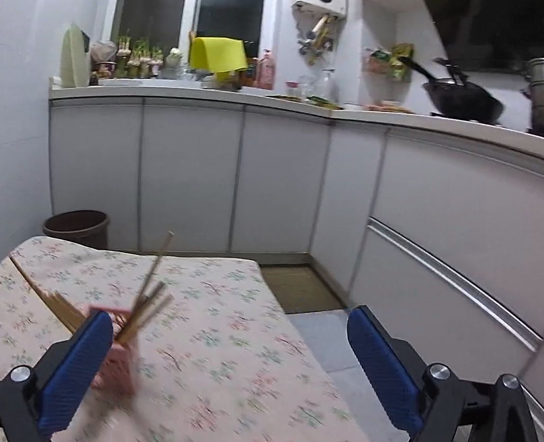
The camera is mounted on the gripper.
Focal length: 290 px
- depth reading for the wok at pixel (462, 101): 30.9 inches
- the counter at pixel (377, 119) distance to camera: 36.4 inches
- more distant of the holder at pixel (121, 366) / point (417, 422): the holder at pixel (121, 366)
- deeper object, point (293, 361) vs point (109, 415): point (293, 361)
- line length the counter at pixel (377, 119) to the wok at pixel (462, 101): 13.0 inches
